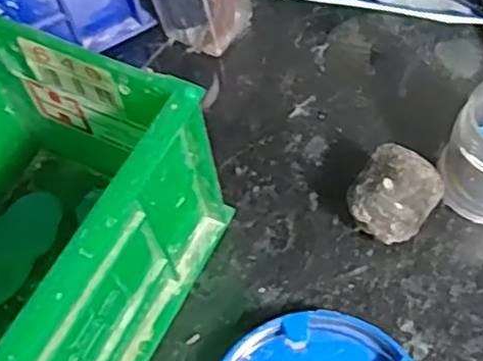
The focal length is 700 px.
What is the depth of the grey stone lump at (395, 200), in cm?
27.8
